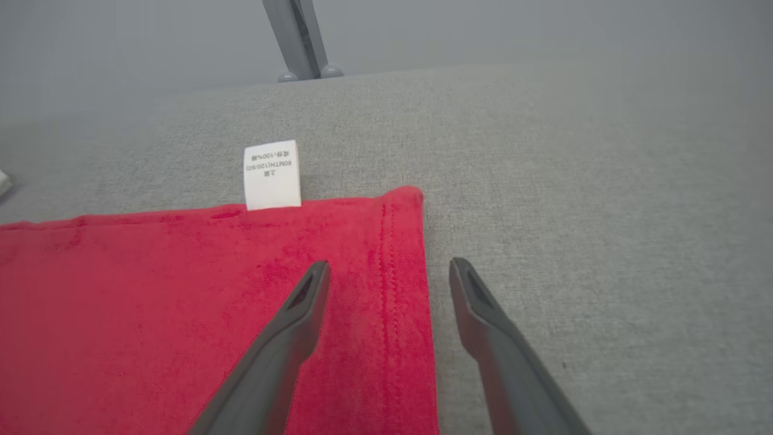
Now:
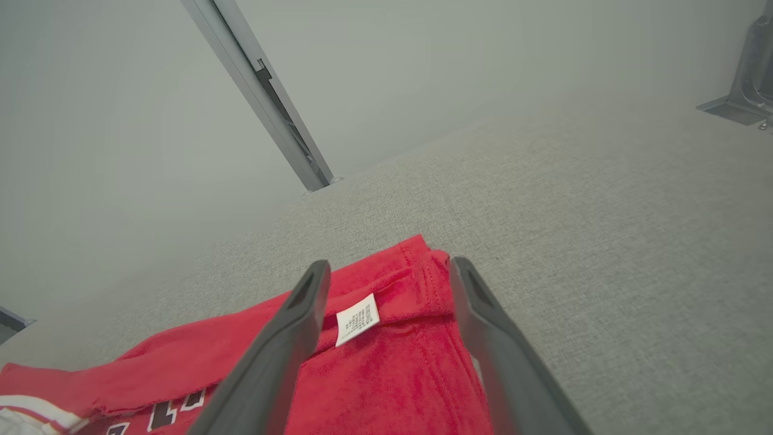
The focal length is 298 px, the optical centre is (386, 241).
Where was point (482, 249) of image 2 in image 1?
[538, 332]
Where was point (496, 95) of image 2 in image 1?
[577, 27]
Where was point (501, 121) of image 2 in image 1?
[605, 74]
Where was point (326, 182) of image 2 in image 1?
[315, 68]
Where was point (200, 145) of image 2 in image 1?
out of view
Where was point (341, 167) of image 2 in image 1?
[345, 54]
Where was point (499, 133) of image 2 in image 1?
[600, 96]
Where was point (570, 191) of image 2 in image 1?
[710, 265]
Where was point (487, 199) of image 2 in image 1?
[564, 219]
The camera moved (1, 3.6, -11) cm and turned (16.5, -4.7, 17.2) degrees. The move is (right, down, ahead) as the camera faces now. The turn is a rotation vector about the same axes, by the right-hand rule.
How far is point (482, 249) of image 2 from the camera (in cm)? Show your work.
Match in image 1: (538, 332)
Lens distortion: small
With the camera's turn undone = (538, 332) rotated by (-16.5, 4.7, -17.2) degrees = (630, 379)
Disparity in x = 630 − 482 = 148 px
Pixels from centre = 630 − 386 = 244 px
Depth = (focal length × move right − pixels from centre × move ahead) / disparity = (298 × 1 − 244 × (-11)) / 148 = (298 − (-2684)) / 148 = 2982 / 148 = 20.1 cm
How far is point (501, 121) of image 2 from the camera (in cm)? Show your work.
Match in image 1: (605, 74)
Lens distortion: small
With the camera's turn undone = (605, 74) rotated by (-16.5, 4.7, -17.2) degrees = (568, 113)
Disparity in x = 568 − 501 = 67 px
Pixels from centre = 568 − 386 = 182 px
Depth = (focal length × move right − pixels from centre × move ahead) / disparity = (298 × 1 − 182 × (-11)) / 67 = (298 − (-2002)) / 67 = 2300 / 67 = 34.3 cm
